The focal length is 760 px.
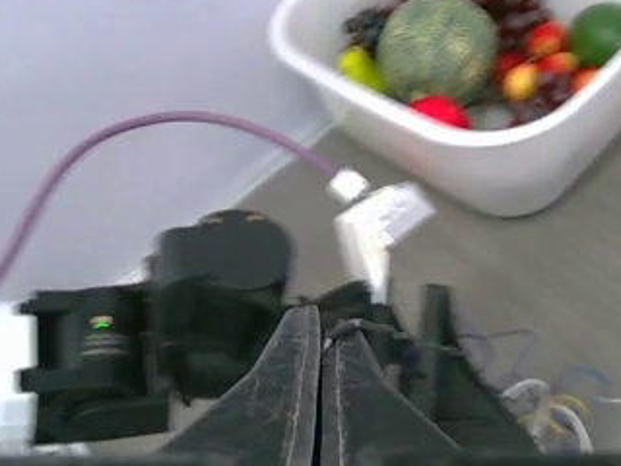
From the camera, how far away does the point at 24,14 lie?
2.206ft

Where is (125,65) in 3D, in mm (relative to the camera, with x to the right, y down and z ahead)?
(-181, -165, 753)

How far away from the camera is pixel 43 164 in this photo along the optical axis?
2.508 feet

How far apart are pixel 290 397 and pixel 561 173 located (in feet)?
2.024

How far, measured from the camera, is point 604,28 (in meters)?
0.694

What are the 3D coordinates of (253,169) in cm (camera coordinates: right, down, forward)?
(-6.8, -7.5, 91.1)

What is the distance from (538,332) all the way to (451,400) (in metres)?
0.248

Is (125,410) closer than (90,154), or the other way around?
(125,410)

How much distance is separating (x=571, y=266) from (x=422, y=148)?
0.558 ft

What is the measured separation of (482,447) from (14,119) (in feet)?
1.740

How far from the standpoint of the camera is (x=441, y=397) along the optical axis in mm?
423

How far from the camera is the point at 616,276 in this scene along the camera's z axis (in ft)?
2.131

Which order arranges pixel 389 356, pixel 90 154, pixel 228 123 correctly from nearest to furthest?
pixel 389 356, pixel 90 154, pixel 228 123

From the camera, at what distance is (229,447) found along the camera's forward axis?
8.2cm

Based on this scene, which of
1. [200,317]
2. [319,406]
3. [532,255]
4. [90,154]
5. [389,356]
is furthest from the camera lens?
[90,154]

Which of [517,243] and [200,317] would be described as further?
[517,243]

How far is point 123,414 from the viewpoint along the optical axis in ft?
1.329

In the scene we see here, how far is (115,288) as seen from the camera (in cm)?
44.4

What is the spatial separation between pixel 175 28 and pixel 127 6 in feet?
0.185

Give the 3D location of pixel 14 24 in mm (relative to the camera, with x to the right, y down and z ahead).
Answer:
(-258, -182, 671)

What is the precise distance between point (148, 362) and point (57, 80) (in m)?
0.398

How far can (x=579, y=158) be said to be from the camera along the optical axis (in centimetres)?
67.3
